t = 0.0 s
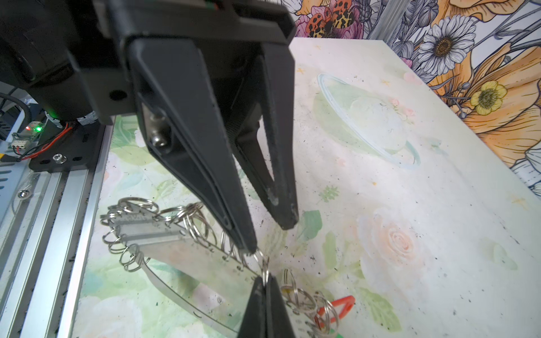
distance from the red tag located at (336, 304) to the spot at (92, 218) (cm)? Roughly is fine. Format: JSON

{"estimate_cm": 30}

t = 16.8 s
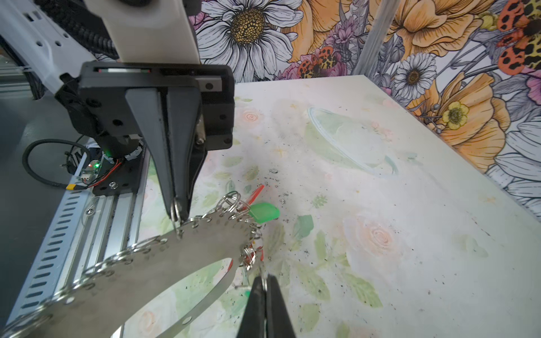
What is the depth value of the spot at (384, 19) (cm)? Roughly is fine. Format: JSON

{"estimate_cm": 62}

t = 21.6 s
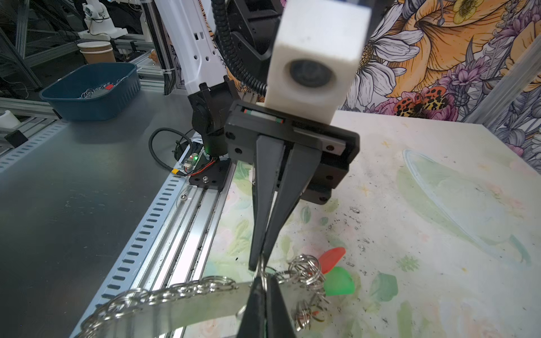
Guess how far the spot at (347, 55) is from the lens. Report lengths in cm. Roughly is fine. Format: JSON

{"estimate_cm": 7}

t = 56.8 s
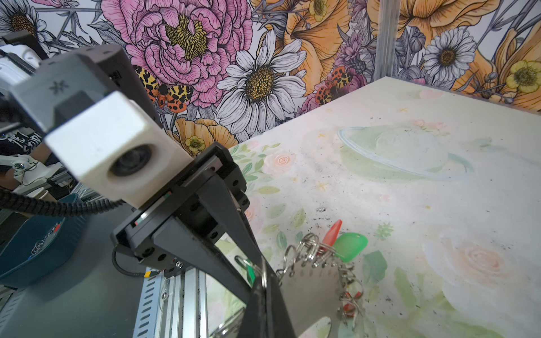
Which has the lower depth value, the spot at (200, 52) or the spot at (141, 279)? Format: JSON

{"estimate": "spot at (141, 279)"}

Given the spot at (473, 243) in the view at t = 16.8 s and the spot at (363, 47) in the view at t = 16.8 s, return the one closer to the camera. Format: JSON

{"estimate": "spot at (473, 243) in the view at t = 16.8 s"}

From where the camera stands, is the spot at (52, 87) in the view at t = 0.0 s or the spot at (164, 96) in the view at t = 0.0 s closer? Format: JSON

{"estimate": "spot at (164, 96) in the view at t = 0.0 s"}

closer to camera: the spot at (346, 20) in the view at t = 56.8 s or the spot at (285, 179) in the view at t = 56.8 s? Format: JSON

{"estimate": "spot at (285, 179) in the view at t = 56.8 s"}

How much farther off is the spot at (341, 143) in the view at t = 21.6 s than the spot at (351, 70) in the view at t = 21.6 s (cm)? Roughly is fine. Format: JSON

{"estimate_cm": 7}

